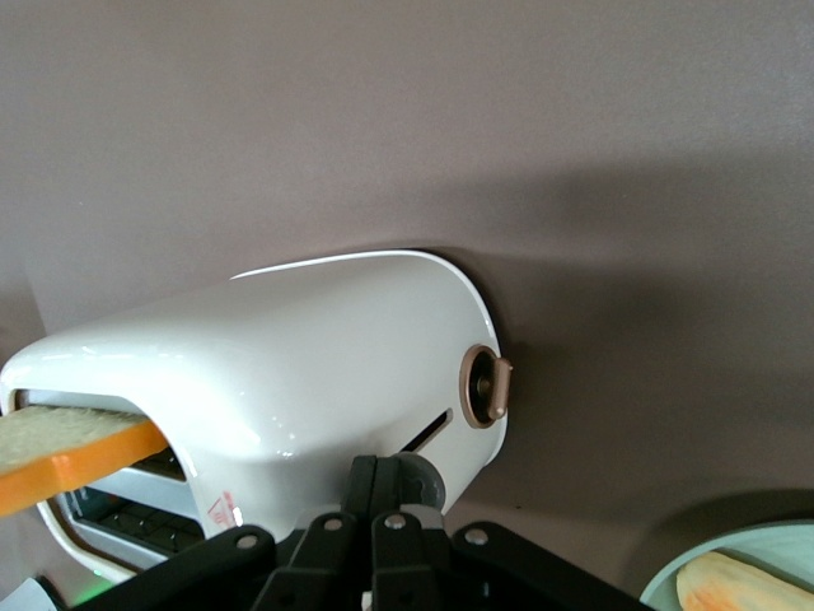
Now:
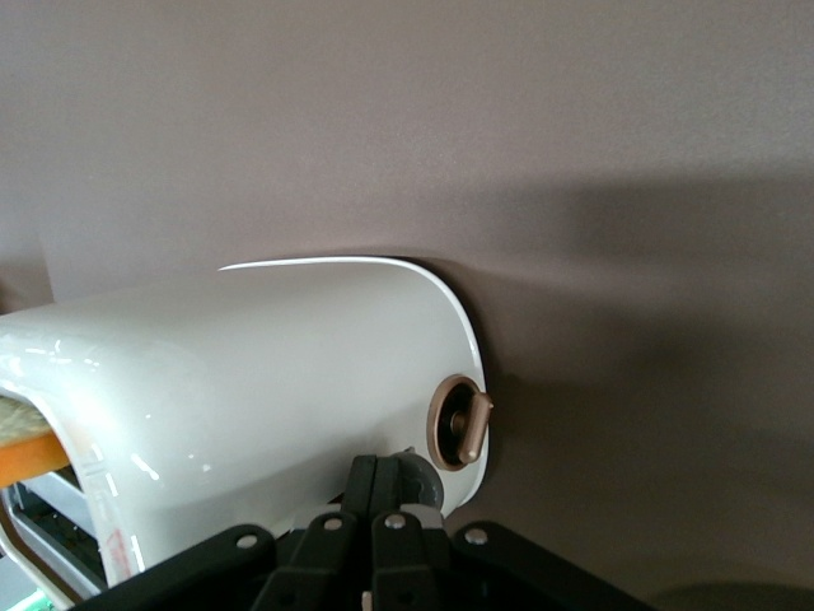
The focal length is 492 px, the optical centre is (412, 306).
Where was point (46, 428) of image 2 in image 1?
[129, 423]
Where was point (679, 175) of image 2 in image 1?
[652, 154]
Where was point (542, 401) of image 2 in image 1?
[550, 363]
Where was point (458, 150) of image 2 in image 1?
[456, 148]
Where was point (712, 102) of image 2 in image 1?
[674, 92]
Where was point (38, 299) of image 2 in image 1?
[28, 330]
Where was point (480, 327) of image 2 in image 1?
[490, 303]
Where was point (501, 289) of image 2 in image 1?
[505, 268]
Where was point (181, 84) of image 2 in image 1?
[175, 106]
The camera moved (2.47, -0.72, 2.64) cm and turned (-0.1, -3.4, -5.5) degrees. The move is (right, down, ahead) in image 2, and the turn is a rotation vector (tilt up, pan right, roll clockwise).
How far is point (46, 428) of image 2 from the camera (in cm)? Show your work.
Match in image 1: (129, 423)
Lens distortion: small
Corrected for the turn = (129, 423) rotated by (0.1, 3.4, 5.5) degrees = (157, 393)
Parallax in x = 157 - 46 = 111 px
Pixels from centre = 157 - 412 = -255 px
Depth = (focal length * move right - pixels from centre * move ahead) / parallax = (492 * 2.47 - (-255) * 2.64) / 111 = (1215.24 - (-673.2)) / 111 = 1888.44 / 111 = 17.0 cm
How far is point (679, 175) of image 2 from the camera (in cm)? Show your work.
Match in image 1: (652, 154)
Lens distortion: small
Corrected for the turn = (652, 154) rotated by (0.1, 3.4, 5.5) degrees = (704, 174)
Parallax in x = 704 - 679 = 25 px
Pixels from centre = 704 - 412 = 292 px
Depth = (focal length * move right - pixels from centre * move ahead) / parallax = (492 * 2.47 - 292 * 2.64) / 25 = (1215.24 - 770.88) / 25 = 444.36 / 25 = 17.8 cm
